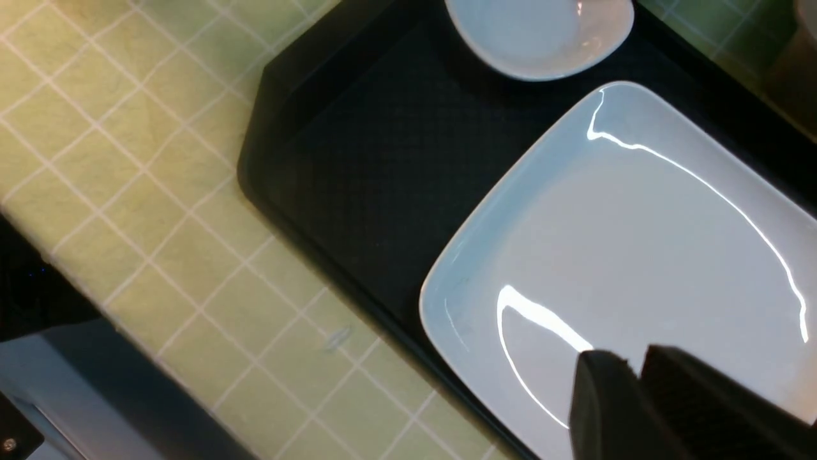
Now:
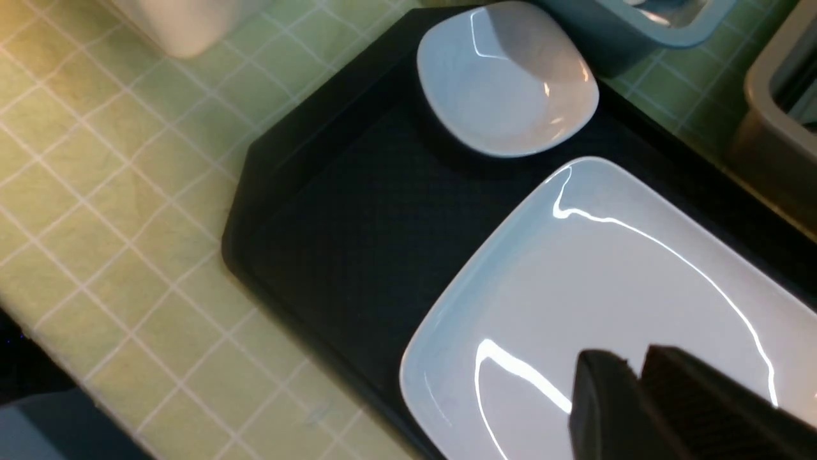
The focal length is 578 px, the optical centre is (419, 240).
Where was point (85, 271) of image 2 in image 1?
[101, 196]
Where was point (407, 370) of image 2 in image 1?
[427, 300]
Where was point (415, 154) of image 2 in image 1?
[437, 79]
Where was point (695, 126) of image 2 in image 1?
[733, 52]
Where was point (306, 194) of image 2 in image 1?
[323, 120]
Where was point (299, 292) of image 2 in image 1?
[316, 221]
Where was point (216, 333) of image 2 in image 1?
[233, 260]
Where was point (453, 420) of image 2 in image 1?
[472, 350]
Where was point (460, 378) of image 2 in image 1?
[480, 309]
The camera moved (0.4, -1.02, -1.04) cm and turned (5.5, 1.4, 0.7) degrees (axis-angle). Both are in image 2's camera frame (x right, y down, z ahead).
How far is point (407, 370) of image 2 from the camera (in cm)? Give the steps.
Same point in image 1: (427, 300)
Lens distortion: small
Corrected for the turn = (427, 300) rotated by (-5.5, -1.4, -0.7) degrees = (414, 357)
Shift in y = 357 − 370 = -13 px
Pixels from centre = 357 − 240 = 117 px
Depth = (focal length × move down − pixels from centre × move ahead) ÷ shift = (578 × (-1.02) − 117 × (-1.04)) ÷ (-13) = (-589.56 − (-121.68)) ÷ (-13) = -467.88 ÷ (-13) = 36.0 cm
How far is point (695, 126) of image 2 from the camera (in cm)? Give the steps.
Same point in image 1: (733, 52)
Lens distortion: small
Corrected for the turn = (733, 52) rotated by (-5.5, -1.4, -0.7) degrees = (705, 110)
Shift in y = 110 − 126 = -16 px
Pixels from centre = 110 − 240 = -130 px
Depth = (focal length × move down − pixels from centre × move ahead) ÷ shift = (578 × (-1.02) − (-130) × (-1.04)) ÷ (-16) = (-589.56 − 135.2) ÷ (-16) = -724.76 ÷ (-16) = 45.3 cm
